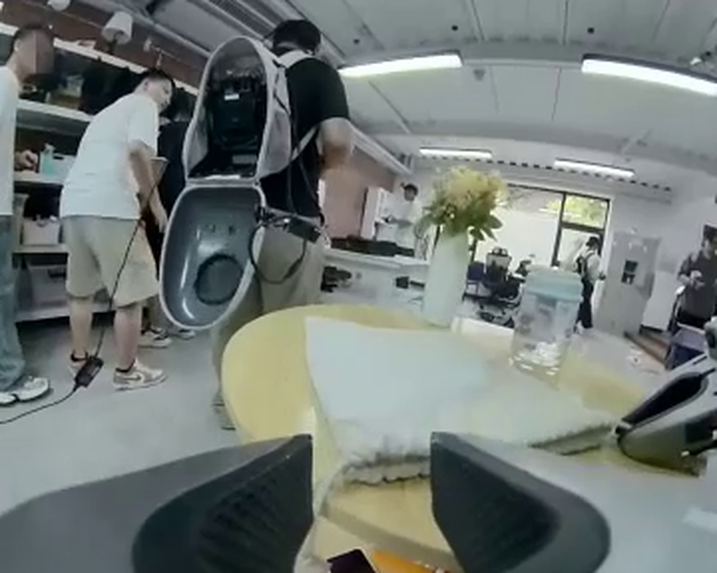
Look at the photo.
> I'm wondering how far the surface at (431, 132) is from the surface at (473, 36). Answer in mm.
Around 2300mm, point to point.
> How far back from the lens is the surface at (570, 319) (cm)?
Looks like 37.1cm.
